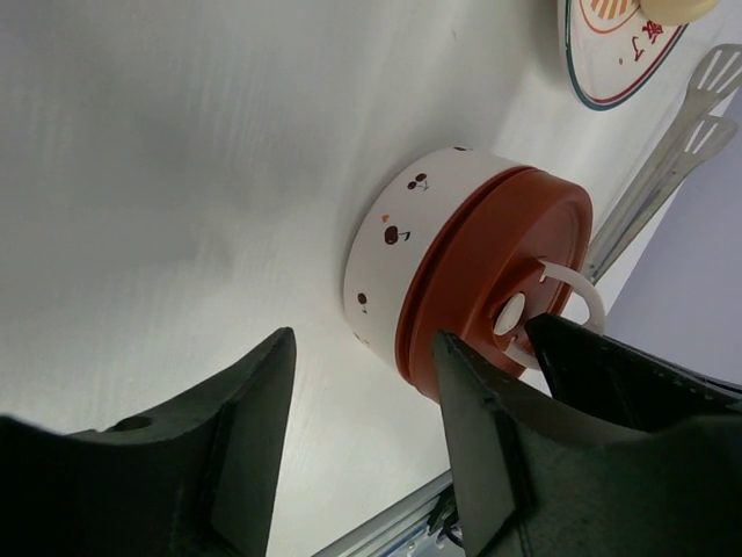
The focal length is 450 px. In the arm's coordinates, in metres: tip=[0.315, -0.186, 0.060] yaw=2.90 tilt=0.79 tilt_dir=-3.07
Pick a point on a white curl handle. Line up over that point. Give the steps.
White curl handle: pixel (508, 318)
Where the gripper would land: (277, 273)
Offset right in the picture ≈ 0.058 m
Offset up in the picture ≈ -0.011 m
Picture right, in the arm's axes = (cos(yaw), sin(yaw)) = (cos(2.90), sin(2.90)) = (-0.971, 0.239)
Picture up, in the arm's axes = (-sin(yaw), cos(yaw)) = (-0.239, -0.971)
Move = offset right × picture right + offset up × picture up = 0.058 × (-0.971, 0.239) + (-0.011) × (-0.239, -0.971) = (-0.054, 0.025) m
Goal = tip + move = (0.315, -0.186) + (-0.054, 0.025) = (0.261, -0.161) m
Length of the move = √((-0.054)² + 0.025²) = 0.060 m
Lined up before moving (within 0.02 m)? 0.060 ≥ 0.02, so no
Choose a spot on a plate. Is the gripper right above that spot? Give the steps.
Plate: pixel (615, 49)
Where the gripper would land: (277, 273)
Offset right in the picture ≈ 0.239 m
Offset up in the picture ≈ 0.058 m
Picture right, in the arm's axes = (cos(yaw), sin(yaw)) = (cos(2.90), sin(2.90)) = (-0.971, 0.239)
Picture up, in the arm's axes = (-sin(yaw), cos(yaw)) = (-0.239, -0.971)
Move = offset right × picture right + offset up × picture up = 0.239 × (-0.971, 0.239) + 0.058 × (-0.239, -0.971) = (-0.246, 0.001) m
Goal = tip + move = (0.315, -0.186) + (-0.246, 0.001) = (0.069, -0.185) m
Length of the move = √((-0.246)² + 0.001²) = 0.246 m
Lined up (within 0.02 m)? 0.246 ≥ 0.02, so no
